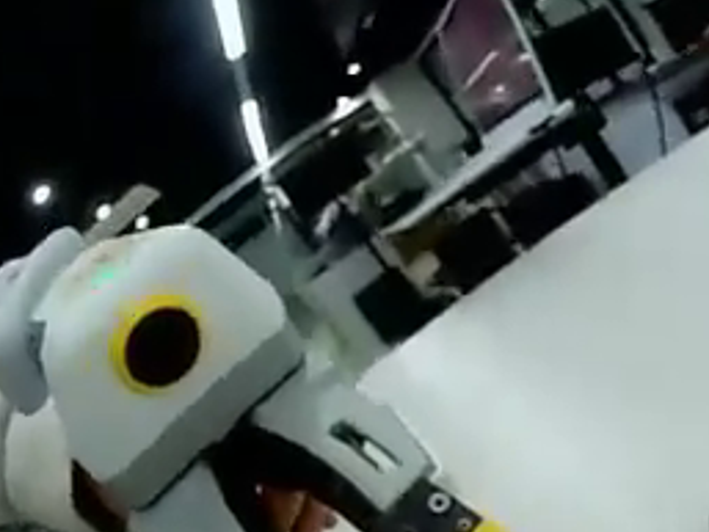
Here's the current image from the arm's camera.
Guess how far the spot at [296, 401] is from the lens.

I'd say 0.181 meters.

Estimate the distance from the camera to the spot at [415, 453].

The depth is 0.157 meters.

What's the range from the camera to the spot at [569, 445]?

The camera is 0.255 meters from the spot at [569, 445].

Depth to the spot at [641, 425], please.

0.230 meters from the camera.

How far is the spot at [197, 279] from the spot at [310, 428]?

Best guess: 0.056 meters.

